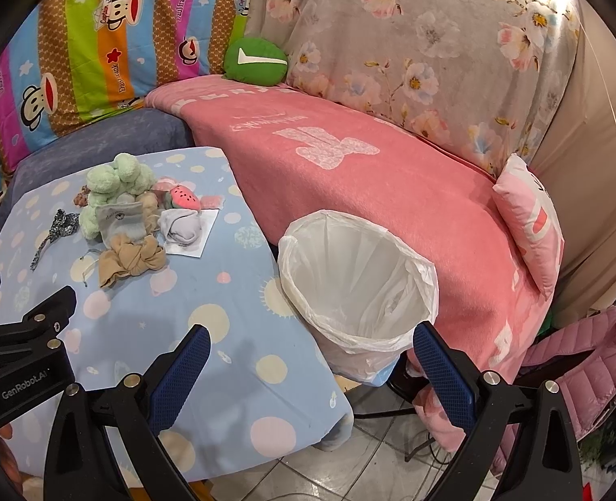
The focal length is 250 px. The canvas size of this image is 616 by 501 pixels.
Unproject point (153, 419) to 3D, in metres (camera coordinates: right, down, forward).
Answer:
(-0.049, 0.052, 0.054)

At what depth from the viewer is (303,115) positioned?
0.79m

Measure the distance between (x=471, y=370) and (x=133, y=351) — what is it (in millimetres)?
317

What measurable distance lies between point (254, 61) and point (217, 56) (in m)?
0.21

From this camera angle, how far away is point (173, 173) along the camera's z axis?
1.566 ft

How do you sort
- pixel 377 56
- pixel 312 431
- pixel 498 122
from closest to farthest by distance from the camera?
pixel 312 431, pixel 498 122, pixel 377 56

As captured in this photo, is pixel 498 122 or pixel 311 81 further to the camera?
pixel 311 81

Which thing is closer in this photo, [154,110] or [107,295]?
[107,295]

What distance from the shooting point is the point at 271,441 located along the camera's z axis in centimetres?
20.1

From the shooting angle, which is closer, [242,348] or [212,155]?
[242,348]

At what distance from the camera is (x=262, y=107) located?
791 millimetres

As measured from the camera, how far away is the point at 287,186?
546 mm

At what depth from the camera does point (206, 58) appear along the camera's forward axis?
92.4cm

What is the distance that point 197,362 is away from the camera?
9.2 centimetres

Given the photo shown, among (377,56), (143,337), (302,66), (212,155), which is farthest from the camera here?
(302,66)

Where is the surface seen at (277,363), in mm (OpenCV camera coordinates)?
(-35, 128, 265)

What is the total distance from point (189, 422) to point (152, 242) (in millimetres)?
225

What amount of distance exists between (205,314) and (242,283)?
0.07 m

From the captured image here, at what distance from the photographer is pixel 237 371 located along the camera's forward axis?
24.7 cm

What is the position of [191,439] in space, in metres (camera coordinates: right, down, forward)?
(-0.121, 0.191, 0.180)

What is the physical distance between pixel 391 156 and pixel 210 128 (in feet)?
1.78

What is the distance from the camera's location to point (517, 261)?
55.8 centimetres

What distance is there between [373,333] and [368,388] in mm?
669
